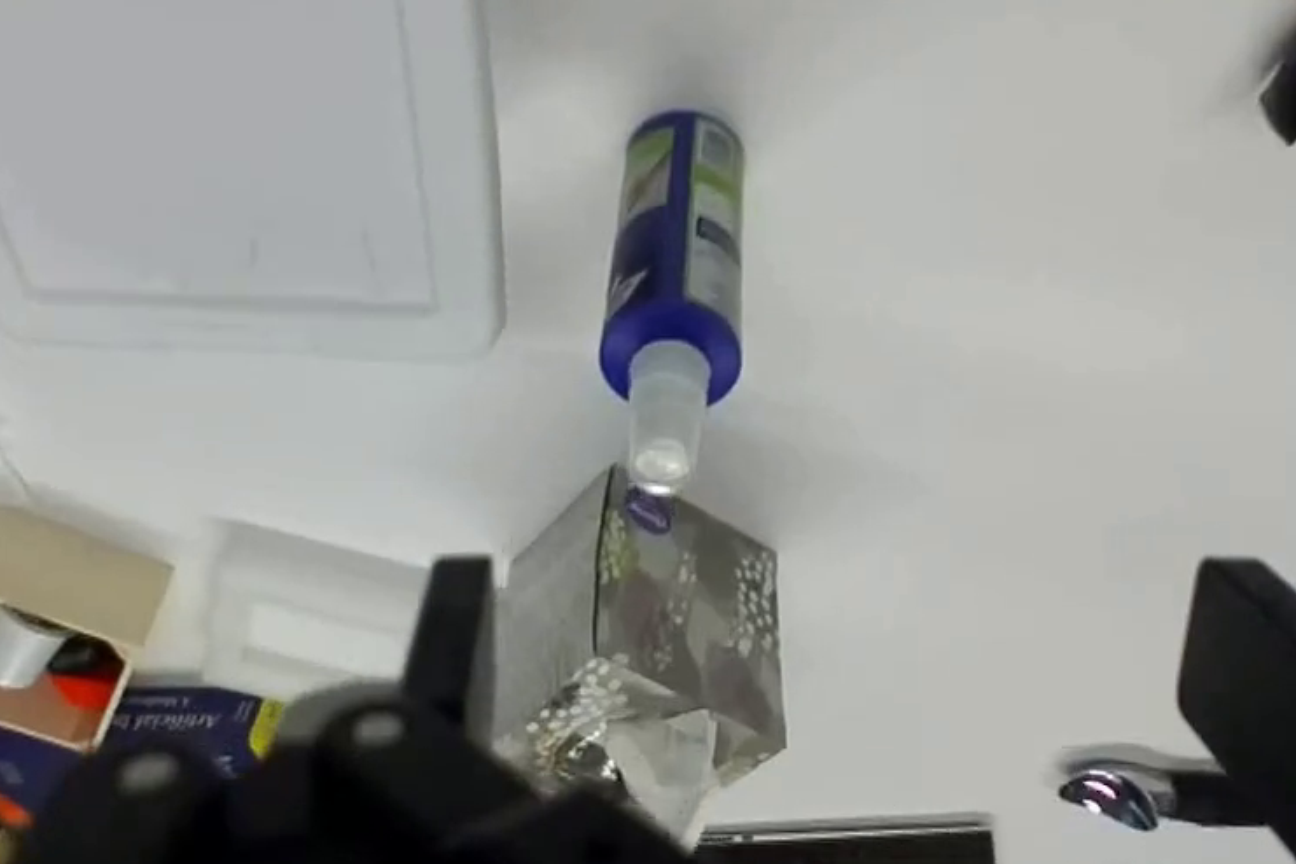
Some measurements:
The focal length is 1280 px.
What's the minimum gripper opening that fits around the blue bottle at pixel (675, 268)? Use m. Maybe 0.046 m.
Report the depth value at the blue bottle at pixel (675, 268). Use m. The blue bottle at pixel (675, 268) sits about 0.449 m away.
